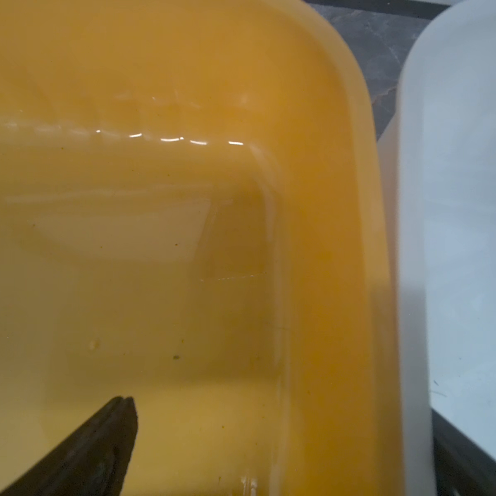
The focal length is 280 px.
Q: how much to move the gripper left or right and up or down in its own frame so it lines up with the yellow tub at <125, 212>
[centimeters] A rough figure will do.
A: left by 7 centimeters / up by 4 centimeters
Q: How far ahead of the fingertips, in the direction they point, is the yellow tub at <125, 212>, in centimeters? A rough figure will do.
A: 8 centimeters
